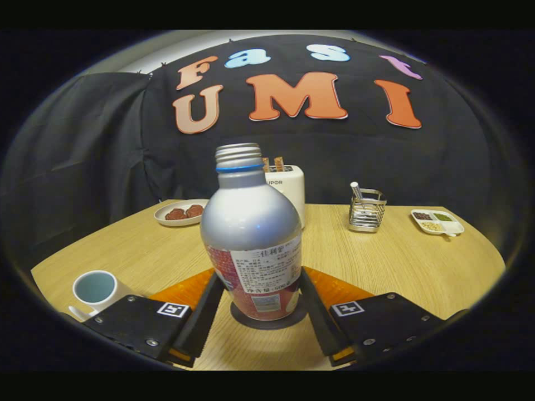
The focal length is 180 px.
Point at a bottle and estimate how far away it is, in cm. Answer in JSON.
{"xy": [249, 226], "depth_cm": 9.5}
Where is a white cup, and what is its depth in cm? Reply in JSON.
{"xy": [113, 290], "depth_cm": 13.6}
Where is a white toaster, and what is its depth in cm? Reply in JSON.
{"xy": [287, 180], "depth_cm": 39.3}
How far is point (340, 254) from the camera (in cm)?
31.5
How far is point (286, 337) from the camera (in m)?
0.159
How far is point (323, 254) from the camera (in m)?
0.324
